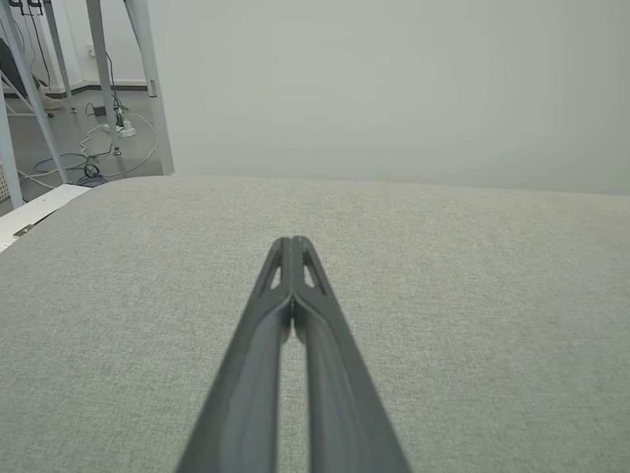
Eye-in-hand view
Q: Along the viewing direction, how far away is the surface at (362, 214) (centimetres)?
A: 39.4cm
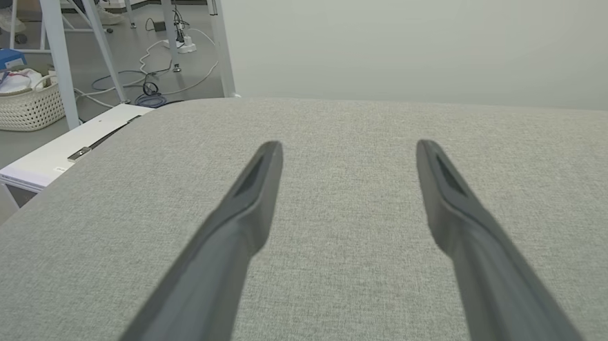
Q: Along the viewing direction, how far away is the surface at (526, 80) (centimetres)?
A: 63.1cm
